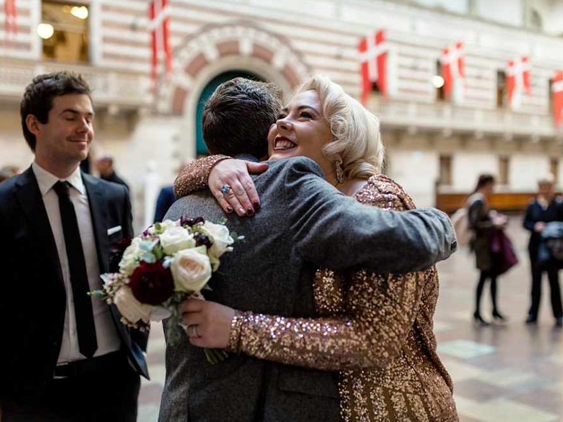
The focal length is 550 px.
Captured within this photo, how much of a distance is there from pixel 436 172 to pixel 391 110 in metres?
3.94

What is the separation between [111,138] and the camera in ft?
56.0

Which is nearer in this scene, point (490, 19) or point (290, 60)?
point (290, 60)

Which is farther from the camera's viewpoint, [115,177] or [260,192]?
[115,177]

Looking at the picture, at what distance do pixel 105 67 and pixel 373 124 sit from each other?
1622 centimetres

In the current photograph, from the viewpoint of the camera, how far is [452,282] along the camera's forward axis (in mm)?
9864

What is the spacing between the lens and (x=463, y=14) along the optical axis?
2445 cm

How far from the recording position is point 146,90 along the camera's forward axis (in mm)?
17498

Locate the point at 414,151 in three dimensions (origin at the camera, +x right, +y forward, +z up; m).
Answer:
(5.82, 24.09, 2.62)

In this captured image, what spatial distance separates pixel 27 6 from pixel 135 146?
15.9ft

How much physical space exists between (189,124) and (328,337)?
696 inches

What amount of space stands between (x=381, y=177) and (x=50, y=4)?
1724 centimetres

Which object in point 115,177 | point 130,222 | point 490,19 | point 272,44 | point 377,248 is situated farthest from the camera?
point 490,19

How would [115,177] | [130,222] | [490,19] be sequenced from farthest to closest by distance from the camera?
[490,19] > [115,177] > [130,222]

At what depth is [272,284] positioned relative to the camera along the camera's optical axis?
1.43 meters

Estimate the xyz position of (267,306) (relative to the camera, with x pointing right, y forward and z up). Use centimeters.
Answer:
(-4, 144, -25)

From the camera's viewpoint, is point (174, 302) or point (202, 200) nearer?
point (174, 302)

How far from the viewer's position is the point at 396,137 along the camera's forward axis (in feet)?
77.3

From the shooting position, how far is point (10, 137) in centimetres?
1553

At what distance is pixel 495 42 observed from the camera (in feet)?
84.6

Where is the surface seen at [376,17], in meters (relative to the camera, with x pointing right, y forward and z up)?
(3.82, 22.09, 7.76)

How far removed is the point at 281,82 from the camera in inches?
783

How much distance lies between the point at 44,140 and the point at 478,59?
25.9 meters
